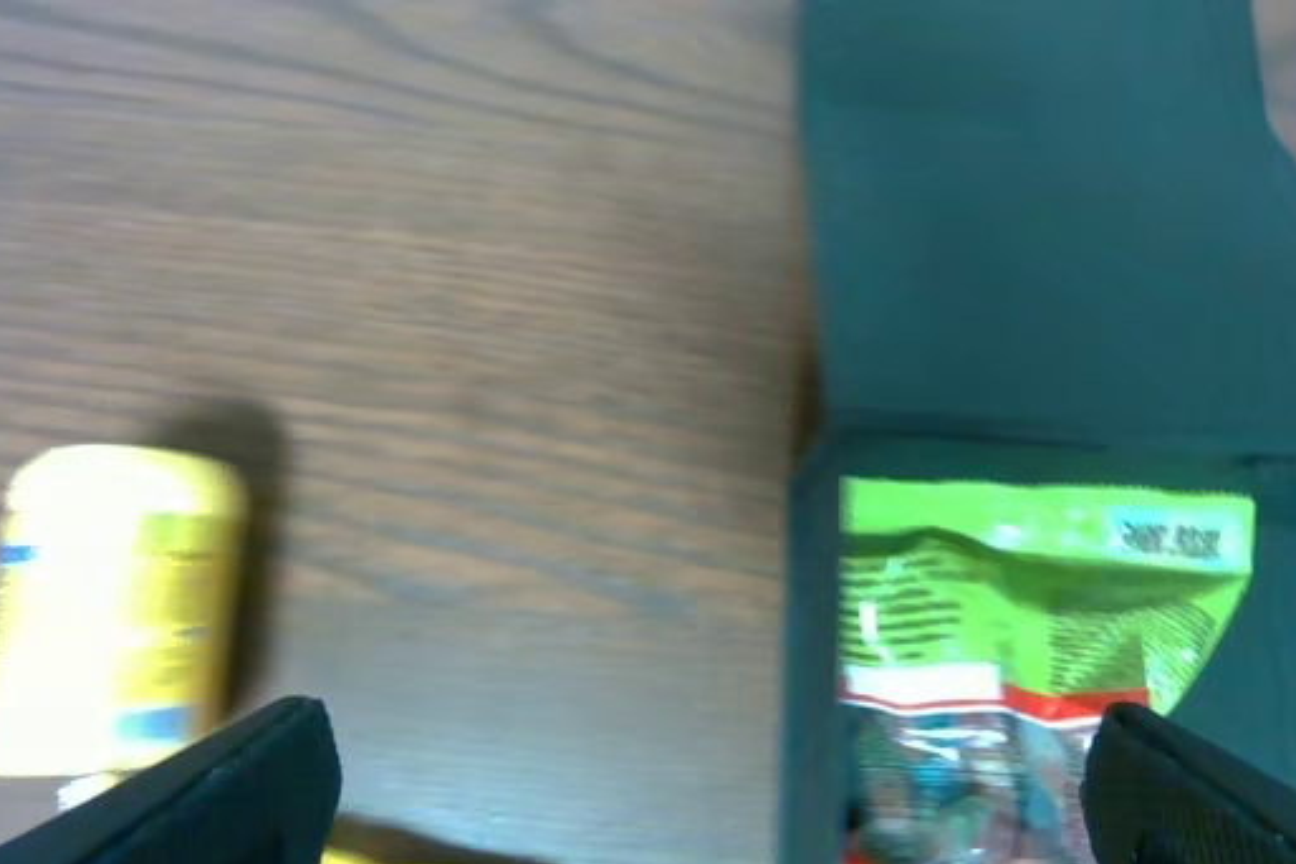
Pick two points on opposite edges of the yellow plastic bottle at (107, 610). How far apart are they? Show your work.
Real size ≈ 9.1 cm
Endpoints: (88, 771), (128, 447)
Size in the image = sqrt((128 - 88)^2 + (771 - 447)^2) = 326 px
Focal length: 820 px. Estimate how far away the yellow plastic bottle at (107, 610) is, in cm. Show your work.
Depth = focal length * real size / size in the image = 820 * 9.1 / 326 = 22.9 cm
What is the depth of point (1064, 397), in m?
0.231
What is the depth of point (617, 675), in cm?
28.4
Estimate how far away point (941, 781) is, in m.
0.264
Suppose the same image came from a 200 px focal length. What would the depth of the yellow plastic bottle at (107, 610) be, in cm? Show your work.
Depth = focal length * real size / size in the image = 200 * 9.1 / 326 = 5.6 cm
